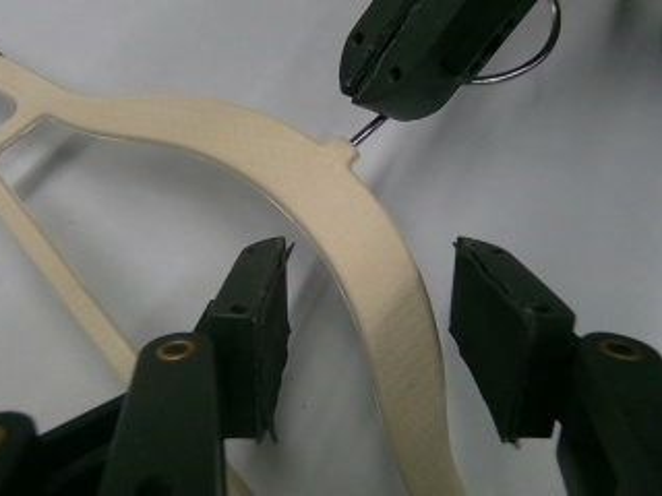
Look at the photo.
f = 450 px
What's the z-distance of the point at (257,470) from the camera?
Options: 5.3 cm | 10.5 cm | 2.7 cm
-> 10.5 cm
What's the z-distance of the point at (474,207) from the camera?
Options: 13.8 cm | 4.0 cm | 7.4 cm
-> 13.8 cm
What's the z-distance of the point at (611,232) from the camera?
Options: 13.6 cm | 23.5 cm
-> 13.6 cm
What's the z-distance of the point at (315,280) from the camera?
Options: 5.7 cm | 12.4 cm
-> 12.4 cm
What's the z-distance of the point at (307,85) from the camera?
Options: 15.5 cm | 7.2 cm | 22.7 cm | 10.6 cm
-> 15.5 cm
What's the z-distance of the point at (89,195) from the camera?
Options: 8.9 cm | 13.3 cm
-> 13.3 cm
